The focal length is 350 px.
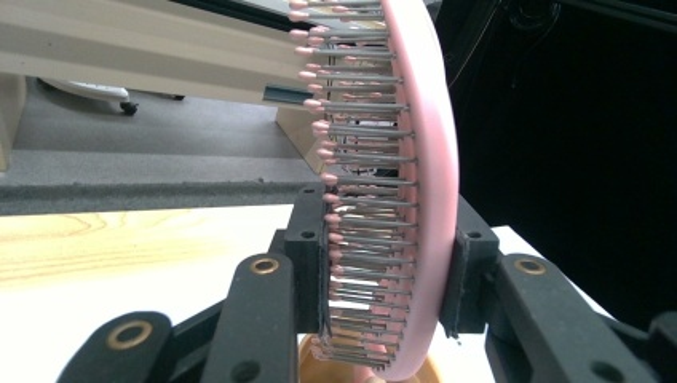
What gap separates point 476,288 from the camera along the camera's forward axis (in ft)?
0.258

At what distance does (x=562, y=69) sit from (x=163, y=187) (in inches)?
56.59

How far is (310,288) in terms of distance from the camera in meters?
0.082

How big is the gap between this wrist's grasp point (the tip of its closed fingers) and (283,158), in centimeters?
165.0

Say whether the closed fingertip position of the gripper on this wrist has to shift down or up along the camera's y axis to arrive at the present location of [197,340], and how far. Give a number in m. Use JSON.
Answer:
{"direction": "down", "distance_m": 0.022}

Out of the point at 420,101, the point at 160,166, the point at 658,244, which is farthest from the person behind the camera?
the point at 160,166

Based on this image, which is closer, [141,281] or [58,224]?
[141,281]

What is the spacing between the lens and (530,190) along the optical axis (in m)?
1.239

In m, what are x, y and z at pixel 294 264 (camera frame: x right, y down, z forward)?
(-0.010, 0.017, 0.080)

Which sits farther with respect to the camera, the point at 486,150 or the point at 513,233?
the point at 486,150

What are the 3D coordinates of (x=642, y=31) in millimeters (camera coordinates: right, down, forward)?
(815, -427, 918)

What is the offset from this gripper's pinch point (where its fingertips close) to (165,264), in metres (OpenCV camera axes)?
(-0.146, 0.051, 0.158)

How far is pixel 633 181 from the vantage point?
96.6 cm

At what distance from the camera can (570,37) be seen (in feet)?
3.585

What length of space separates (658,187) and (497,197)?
1.636ft

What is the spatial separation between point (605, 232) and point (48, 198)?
5.594 feet

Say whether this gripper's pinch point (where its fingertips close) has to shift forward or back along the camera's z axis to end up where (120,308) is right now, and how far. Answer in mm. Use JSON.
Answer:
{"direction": "forward", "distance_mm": 112}

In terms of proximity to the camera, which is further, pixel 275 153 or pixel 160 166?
pixel 275 153

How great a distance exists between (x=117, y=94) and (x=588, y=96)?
1.788 m

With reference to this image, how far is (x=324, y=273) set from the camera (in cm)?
8.5

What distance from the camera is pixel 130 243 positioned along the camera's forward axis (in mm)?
288

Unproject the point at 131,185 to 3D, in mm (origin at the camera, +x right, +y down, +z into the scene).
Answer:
(-730, -18, 1220)

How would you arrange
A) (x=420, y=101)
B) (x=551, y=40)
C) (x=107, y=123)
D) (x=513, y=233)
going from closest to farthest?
(x=420, y=101)
(x=513, y=233)
(x=551, y=40)
(x=107, y=123)

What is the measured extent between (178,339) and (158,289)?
0.214 meters

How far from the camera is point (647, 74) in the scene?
917 millimetres

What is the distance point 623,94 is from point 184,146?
5.229ft

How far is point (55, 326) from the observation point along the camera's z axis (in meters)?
0.203
